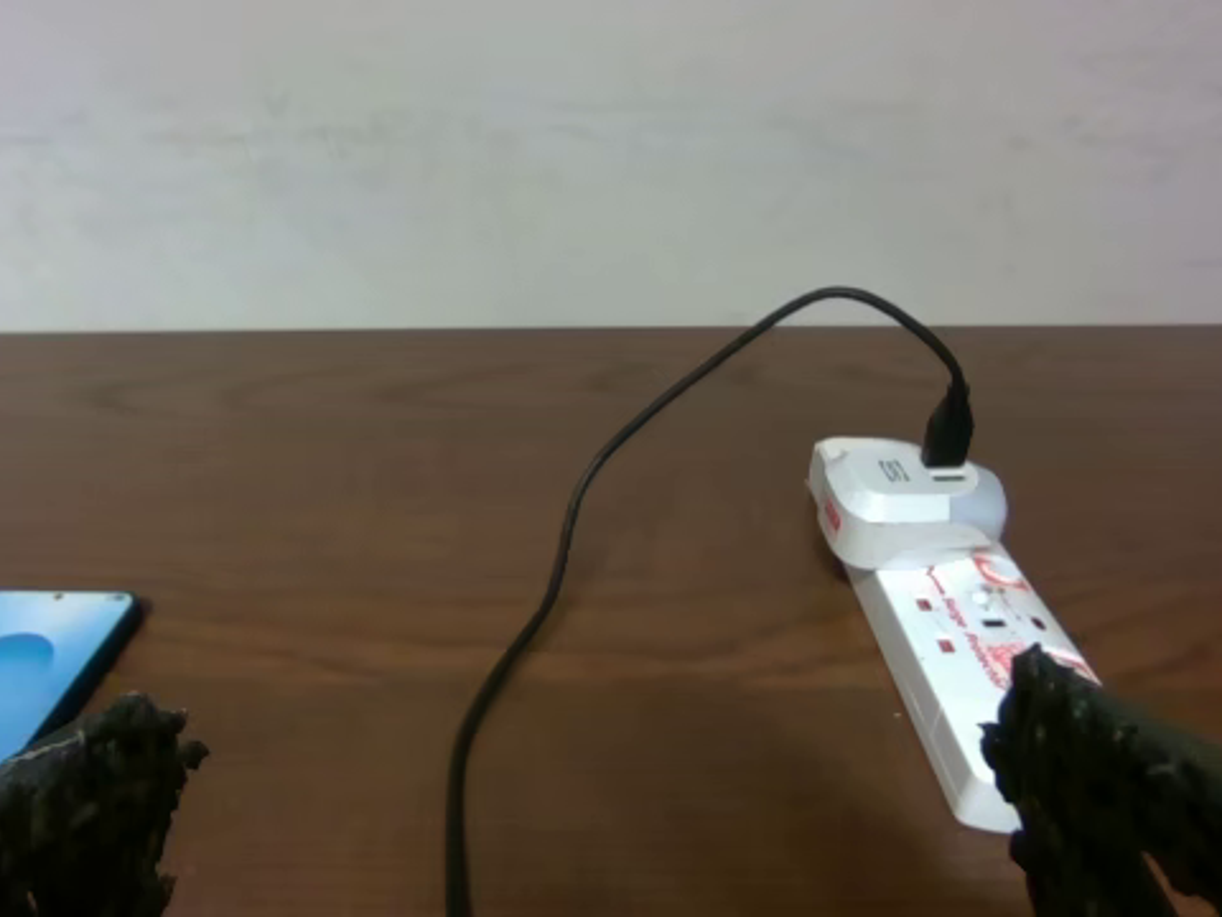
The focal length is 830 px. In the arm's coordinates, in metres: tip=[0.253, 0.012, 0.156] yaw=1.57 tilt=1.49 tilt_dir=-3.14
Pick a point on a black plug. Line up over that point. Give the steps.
Black plug: pixel (945, 421)
Going straight down, the gripper lands: below the image
Gap right in the image: about 0.151 m
Gap up in the image: about 0.231 m
Image right, in the arm's axes = (cos(yaw), sin(yaw)) = (cos(1.57), sin(1.57)) = (0.001, 1.000)
Image up, in the arm's axes = (-sin(yaw), cos(yaw)) = (-1.000, 0.001)
Move = gap right * image right + gap up * image up = 0.151 * (0.001, 1.000) + 0.231 * (-1.000, 0.001) = (-0.231, 0.151) m
Goal = tip + move = (0.253, 0.012) + (-0.231, 0.151) = (0.022, 0.163) m
Length of the move = sqrt((-0.231)^2 + 0.151^2) = 0.276 m
Lined up before moving (within 0.02 m)? 0.276 >= 0.02, so no
